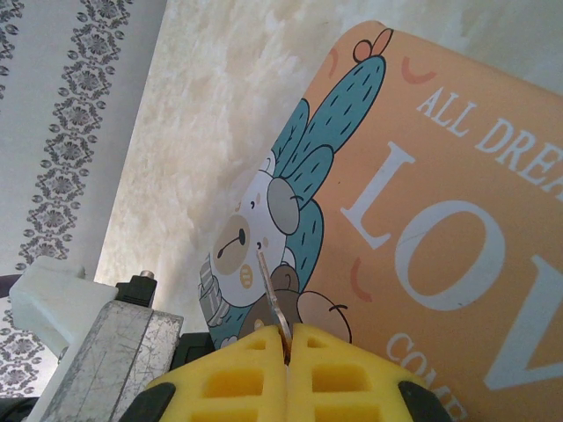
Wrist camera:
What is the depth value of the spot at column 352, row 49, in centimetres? 10.7 centimetres
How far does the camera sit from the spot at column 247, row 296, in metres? 0.124 metres
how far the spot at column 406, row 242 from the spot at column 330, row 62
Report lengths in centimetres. 6.7 centimetres
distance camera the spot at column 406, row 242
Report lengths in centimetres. 8.1 centimetres
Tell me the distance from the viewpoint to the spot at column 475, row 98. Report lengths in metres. 0.075 metres
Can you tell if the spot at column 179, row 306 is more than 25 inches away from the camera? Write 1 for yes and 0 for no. 0
